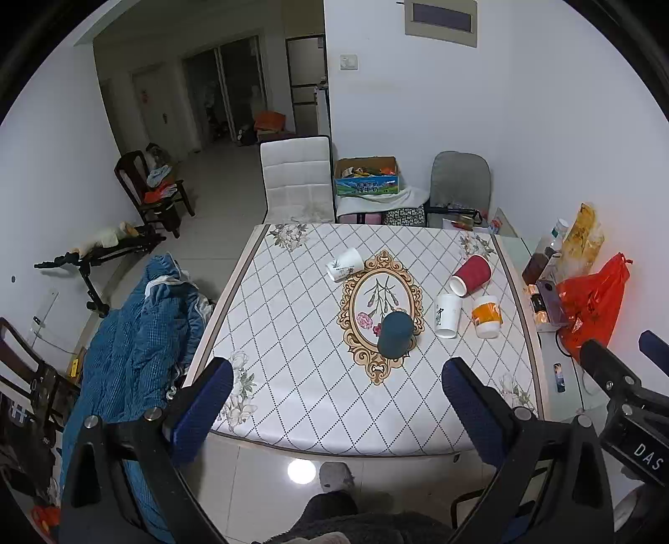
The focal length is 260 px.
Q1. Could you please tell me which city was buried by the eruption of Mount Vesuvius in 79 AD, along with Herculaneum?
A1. The Roman city of Pompeii was buried by that eruption.

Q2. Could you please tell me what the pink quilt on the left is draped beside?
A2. The quilt on the left is actually blue rather than pink, and it is beside the table.

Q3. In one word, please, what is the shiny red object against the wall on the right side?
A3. Bag

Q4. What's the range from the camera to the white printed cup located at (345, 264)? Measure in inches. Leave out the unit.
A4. 26.4

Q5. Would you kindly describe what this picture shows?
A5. A room seen from above a table with a diamond-patterned cover and several cups on it, with chairs, a quilt and household items around it and dark grippers in the foreground.

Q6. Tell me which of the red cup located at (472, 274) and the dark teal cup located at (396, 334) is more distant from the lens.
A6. red cup

